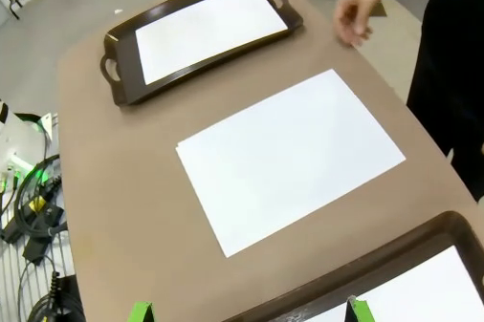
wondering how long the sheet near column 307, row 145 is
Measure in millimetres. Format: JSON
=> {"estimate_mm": 300}
